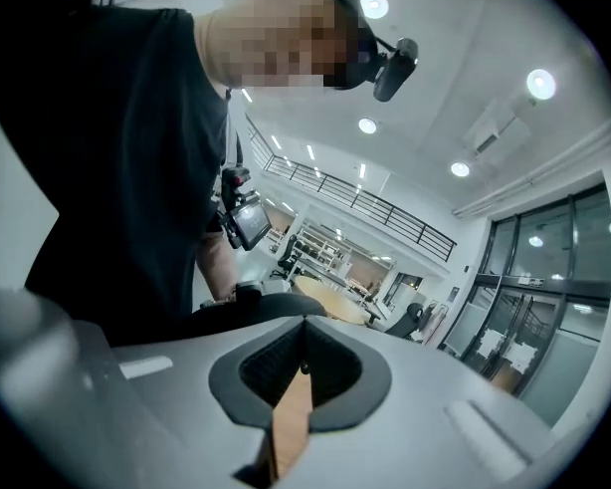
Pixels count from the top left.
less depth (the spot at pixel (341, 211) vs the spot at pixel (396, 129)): the spot at pixel (396, 129)
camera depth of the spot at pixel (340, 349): 0.2 feet
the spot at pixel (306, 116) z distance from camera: 11.6 feet
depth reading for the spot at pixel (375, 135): 10.8 feet
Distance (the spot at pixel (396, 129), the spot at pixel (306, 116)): 8.0 feet
